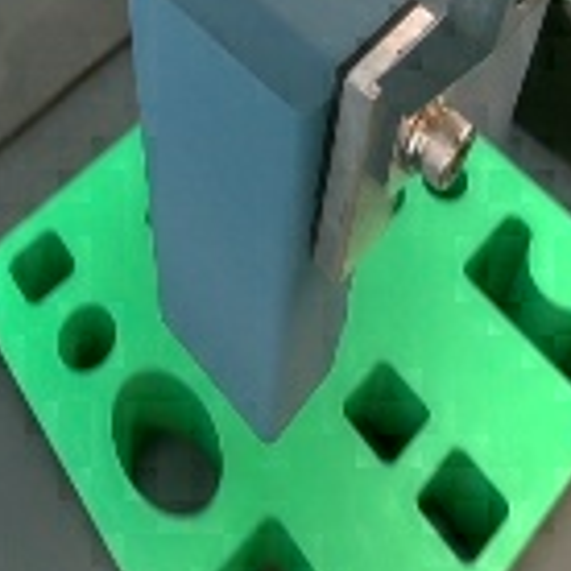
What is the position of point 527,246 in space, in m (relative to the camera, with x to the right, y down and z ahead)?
(0.111, -0.014, 0.313)

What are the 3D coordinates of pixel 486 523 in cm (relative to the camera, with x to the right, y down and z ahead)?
(8.1, 7.3, 27.5)

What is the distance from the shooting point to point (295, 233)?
128mm

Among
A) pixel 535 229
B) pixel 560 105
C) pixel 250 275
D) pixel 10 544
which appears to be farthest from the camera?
pixel 560 105

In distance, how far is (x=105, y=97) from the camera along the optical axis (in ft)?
1.350

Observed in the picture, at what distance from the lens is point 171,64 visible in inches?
5.03

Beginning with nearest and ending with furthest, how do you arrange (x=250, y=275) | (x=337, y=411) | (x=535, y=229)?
(x=250, y=275) → (x=337, y=411) → (x=535, y=229)

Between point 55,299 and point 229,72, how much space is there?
202 millimetres

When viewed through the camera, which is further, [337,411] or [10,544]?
[10,544]

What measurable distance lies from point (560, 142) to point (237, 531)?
26.4 centimetres

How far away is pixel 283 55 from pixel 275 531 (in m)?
0.182

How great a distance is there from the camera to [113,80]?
41.8cm

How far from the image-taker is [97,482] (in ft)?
0.836

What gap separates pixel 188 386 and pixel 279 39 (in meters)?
0.177

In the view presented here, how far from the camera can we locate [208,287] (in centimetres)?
16.4

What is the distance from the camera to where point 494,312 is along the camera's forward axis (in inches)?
11.52

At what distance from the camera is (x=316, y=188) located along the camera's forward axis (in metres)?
0.122

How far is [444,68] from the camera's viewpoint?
0.345 feet

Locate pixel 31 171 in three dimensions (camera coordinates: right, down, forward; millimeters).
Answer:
(-157, -53, 385)

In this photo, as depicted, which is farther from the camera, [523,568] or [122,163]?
[122,163]

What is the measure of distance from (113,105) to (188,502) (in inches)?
8.11

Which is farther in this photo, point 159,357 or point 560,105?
point 560,105

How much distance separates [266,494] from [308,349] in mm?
101
